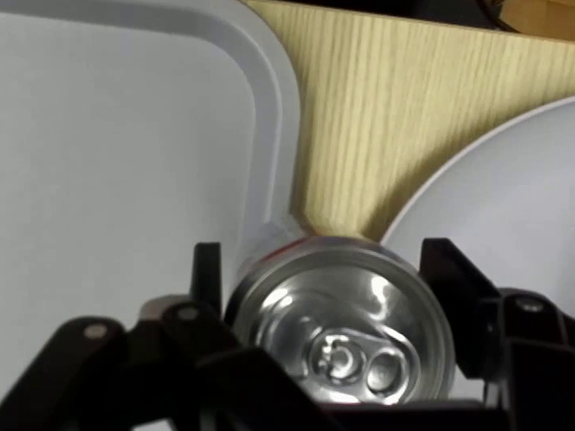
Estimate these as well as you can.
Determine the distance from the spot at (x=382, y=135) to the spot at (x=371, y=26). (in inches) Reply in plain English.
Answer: The actual distance between the spot at (x=382, y=135) and the spot at (x=371, y=26) is close to 2.0 inches.
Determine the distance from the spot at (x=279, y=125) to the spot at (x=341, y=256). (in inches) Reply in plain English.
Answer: The actual distance between the spot at (x=279, y=125) and the spot at (x=341, y=256) is close to 5.0 inches.
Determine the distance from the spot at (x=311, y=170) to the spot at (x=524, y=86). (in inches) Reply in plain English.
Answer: The actual distance between the spot at (x=311, y=170) and the spot at (x=524, y=86) is close to 4.2 inches.
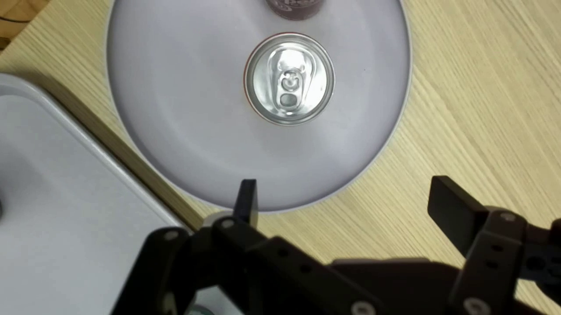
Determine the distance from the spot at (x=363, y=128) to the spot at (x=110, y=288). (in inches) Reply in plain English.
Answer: The actual distance between the spot at (x=363, y=128) and the spot at (x=110, y=288) is close to 12.3 inches.
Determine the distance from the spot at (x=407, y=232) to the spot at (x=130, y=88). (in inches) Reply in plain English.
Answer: The actual distance between the spot at (x=407, y=232) and the spot at (x=130, y=88) is close to 12.1 inches.
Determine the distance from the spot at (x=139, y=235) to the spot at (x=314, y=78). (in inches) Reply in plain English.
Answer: The actual distance between the spot at (x=139, y=235) and the spot at (x=314, y=78) is close to 9.8 inches.
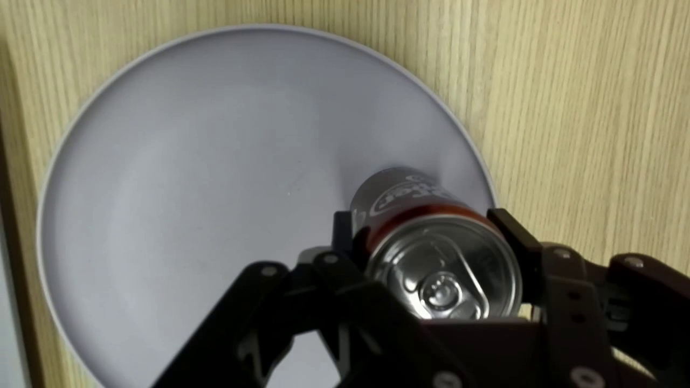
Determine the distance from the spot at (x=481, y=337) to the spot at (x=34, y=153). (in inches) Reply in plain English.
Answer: The actual distance between the spot at (x=481, y=337) and the spot at (x=34, y=153) is close to 10.2 inches.
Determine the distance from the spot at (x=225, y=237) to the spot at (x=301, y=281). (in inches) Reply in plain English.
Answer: The actual distance between the spot at (x=225, y=237) and the spot at (x=301, y=281) is close to 5.2 inches.
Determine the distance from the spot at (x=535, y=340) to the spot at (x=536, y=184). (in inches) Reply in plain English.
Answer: The actual distance between the spot at (x=535, y=340) and the spot at (x=536, y=184) is close to 6.5 inches.
